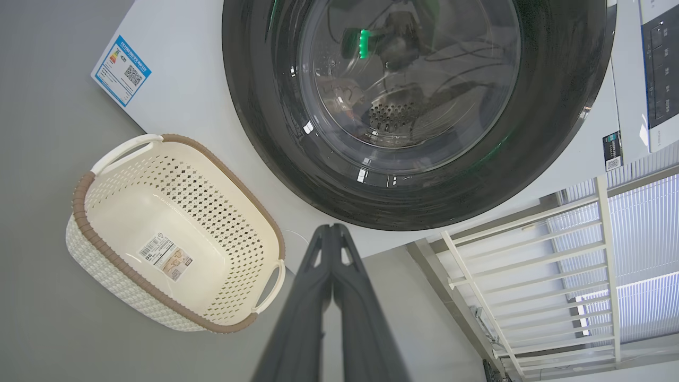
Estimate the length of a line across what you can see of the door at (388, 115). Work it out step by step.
Real span ≈ 43.6 cm
Edges: (237, 115), (584, 115)
Apparent span = 584 - 237 = 347 px
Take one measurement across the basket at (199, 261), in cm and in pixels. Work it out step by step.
Real span ≈ 27.5 cm
Edges: (98, 161), (255, 317)
Apparent span = √((255 - 98)² + (317 - 161)²) = 221 px
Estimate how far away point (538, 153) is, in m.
0.326
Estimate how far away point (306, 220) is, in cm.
50.7
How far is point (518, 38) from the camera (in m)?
0.284
